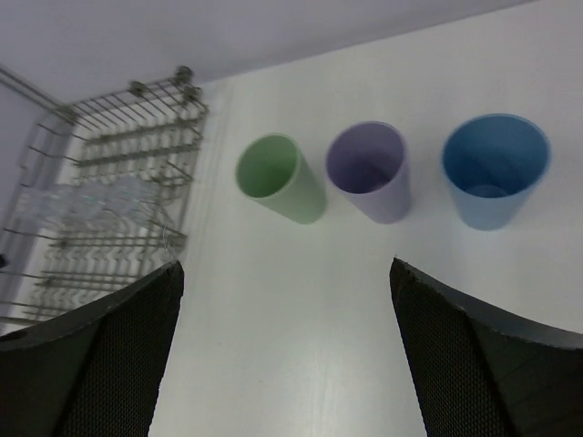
- When the blue cup at x=496, y=155 is pulled away from the green cup at x=274, y=175, which side of the blue cup at x=496, y=155 goes last, right or left?
Options: right | left
- left
- If the robot shifts sideways to the camera's left, does it go toward or away from the blue cup at x=496, y=155?
Options: away from | toward
- away from
